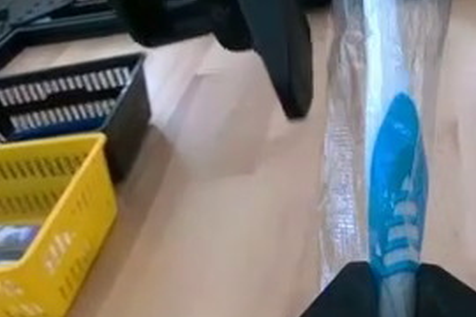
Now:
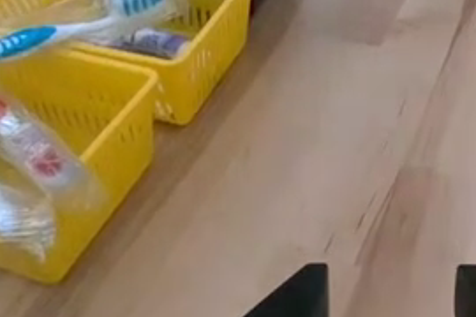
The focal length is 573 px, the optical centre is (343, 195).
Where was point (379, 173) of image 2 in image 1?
[269, 309]
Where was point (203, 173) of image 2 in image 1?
out of view
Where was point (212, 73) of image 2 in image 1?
[80, 254]
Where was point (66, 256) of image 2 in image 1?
out of view
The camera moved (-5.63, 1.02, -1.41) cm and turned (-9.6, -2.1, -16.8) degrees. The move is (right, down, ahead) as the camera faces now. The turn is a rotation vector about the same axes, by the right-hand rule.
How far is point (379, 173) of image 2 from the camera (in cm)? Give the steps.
Same point in image 1: (269, 309)
Lens distortion: small
Corrected for the turn = (269, 309) rotated by (9.6, 2.1, 16.8) degrees = (276, 190)
Disparity in x = 276 - 379 = -103 px
Pixels from centre = 276 - 343 = -67 px
Depth = (focal length × move right - pixels from centre × move ahead) / disparity = (573 × (-5.63) - (-67) × (-1.41)) / (-103) = (-3225.99 - 94.47) / (-103) = -3320.46 / (-103) = 32.2 cm
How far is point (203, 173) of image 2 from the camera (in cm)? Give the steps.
Same point in image 1: out of view, so can't triangulate
Estimated depth ≈ 31.8 cm
